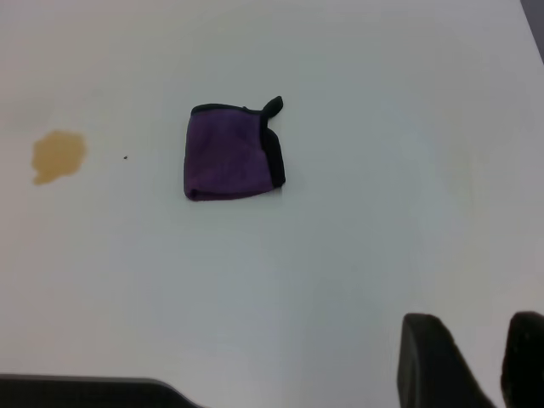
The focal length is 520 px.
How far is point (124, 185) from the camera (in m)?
0.57
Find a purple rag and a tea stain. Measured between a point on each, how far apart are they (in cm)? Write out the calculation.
Purple rag: pixel (233, 152), depth ≈ 57.7 cm
Tea stain: pixel (61, 152), depth ≈ 59.6 cm
Difference across the image ≈ 19.7 cm
Depth difference = 59.6 − 57.7 = 1.9 cm
Distance = √(difference across the image² + depth difference²) = √(19.7² + 1.9²) = 19.8 cm
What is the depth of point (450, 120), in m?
0.63
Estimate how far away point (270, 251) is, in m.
0.53
